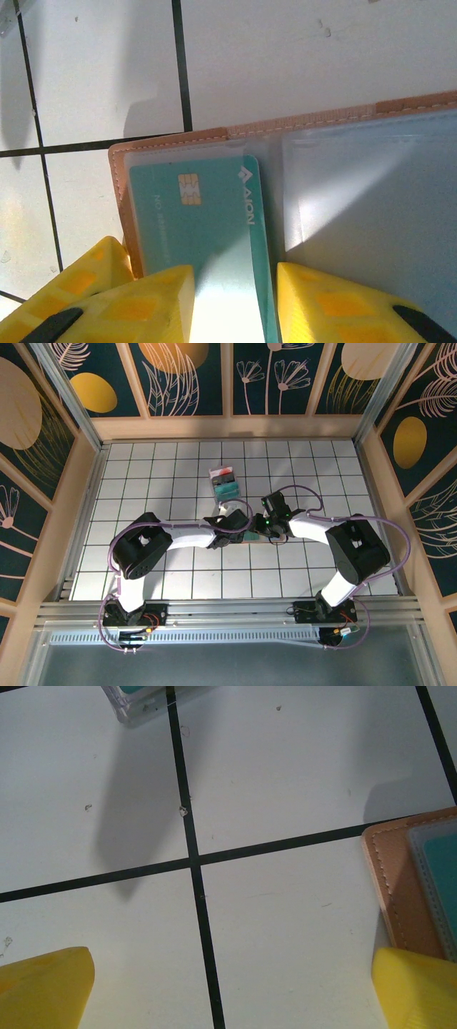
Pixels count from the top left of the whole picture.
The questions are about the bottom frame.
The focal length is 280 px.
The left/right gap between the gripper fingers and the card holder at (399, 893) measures 2.3 inches right.
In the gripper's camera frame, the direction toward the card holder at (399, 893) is up.
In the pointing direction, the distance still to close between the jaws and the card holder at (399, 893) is 0.5 inches.
